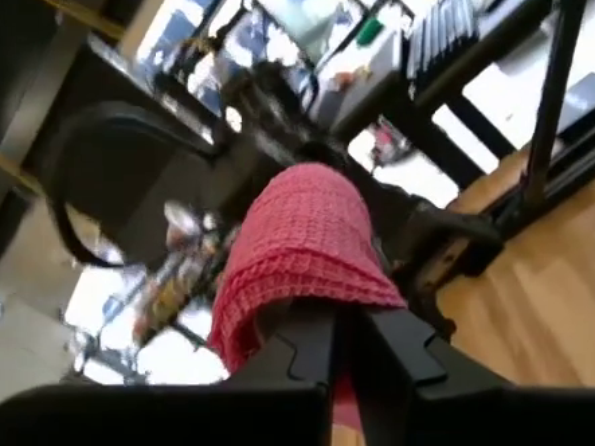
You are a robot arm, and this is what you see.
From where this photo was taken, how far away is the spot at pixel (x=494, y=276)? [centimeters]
Depth: 58.0 cm.
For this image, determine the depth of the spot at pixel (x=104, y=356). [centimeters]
I'd say 425.9 cm.
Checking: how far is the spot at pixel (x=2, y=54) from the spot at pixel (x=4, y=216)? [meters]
Around 1.442 m, point to point.
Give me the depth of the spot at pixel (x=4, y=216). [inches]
Estimated at 153.0 in.
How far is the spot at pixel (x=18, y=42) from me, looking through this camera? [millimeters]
Somewhere near 3163 mm.
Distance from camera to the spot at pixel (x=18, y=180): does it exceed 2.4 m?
yes
